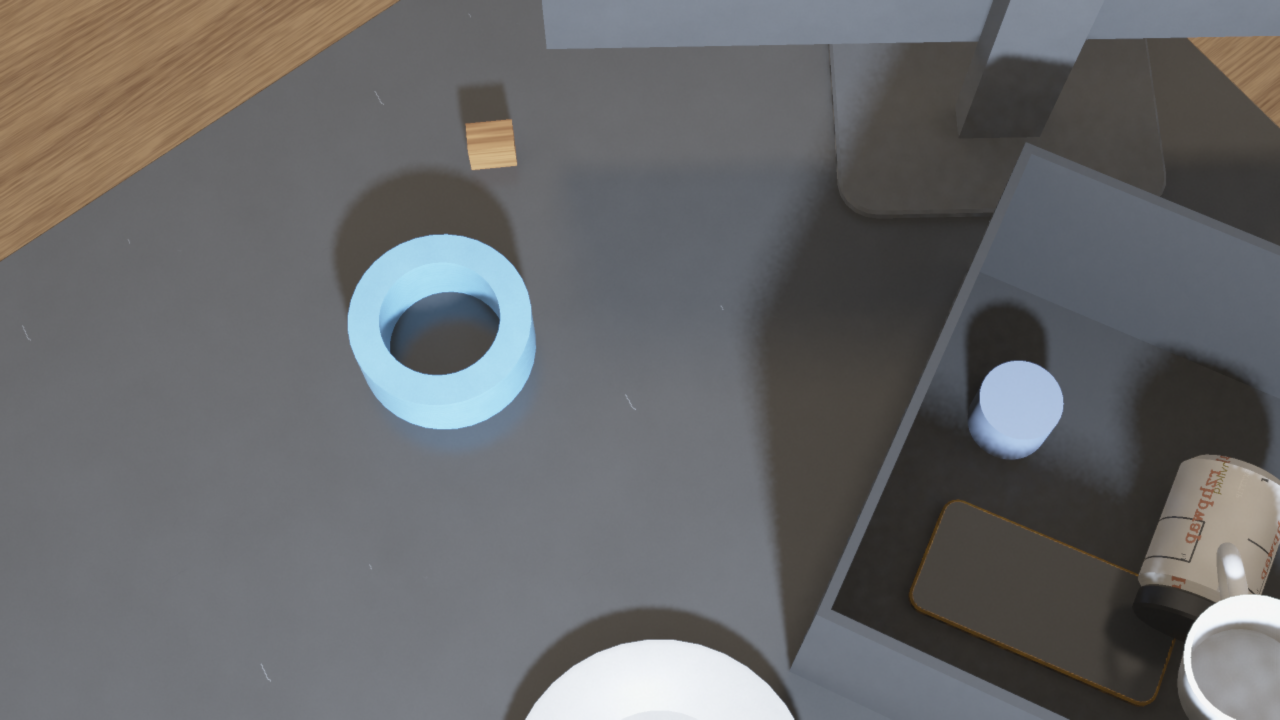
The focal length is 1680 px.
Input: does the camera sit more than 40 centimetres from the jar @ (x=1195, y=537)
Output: Yes.
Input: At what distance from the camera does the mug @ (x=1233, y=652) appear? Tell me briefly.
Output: Roughly 94.7 centimetres from the viewpoint.
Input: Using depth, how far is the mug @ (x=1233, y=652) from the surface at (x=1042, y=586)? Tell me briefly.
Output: Estimated: 12.2 centimetres.
